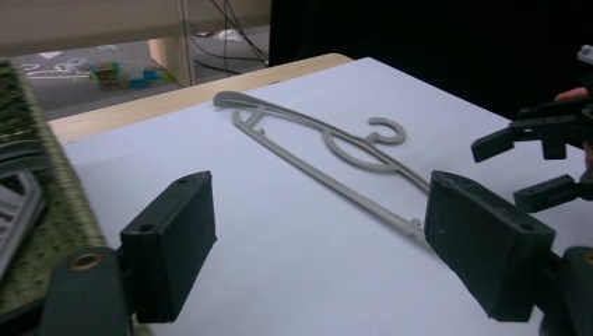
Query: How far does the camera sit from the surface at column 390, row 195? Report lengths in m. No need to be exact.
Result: 0.35 metres
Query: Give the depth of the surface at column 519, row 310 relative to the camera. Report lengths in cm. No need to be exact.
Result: 7 centimetres
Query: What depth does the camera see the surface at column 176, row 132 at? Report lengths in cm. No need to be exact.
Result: 40 centimetres
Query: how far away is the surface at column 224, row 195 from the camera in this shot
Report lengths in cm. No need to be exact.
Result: 33 centimetres
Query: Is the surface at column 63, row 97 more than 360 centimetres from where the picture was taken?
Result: no
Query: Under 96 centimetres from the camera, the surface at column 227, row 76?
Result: no
